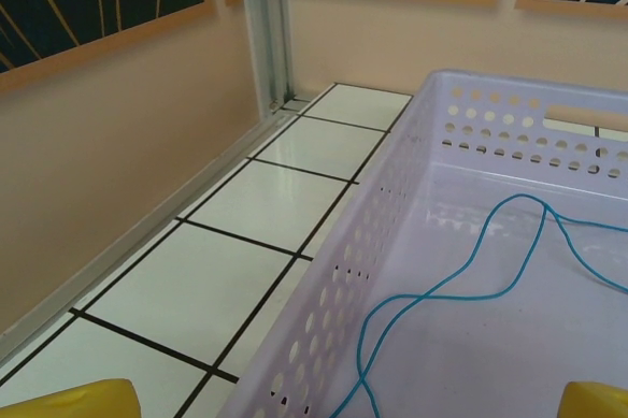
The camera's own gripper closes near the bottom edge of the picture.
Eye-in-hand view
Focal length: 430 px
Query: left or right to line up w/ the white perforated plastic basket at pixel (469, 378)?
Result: right
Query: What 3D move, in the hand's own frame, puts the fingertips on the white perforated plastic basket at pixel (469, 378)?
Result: right by 65 millimeters, down by 89 millimeters, forward by 101 millimeters
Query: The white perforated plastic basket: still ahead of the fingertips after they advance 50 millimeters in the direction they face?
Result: yes
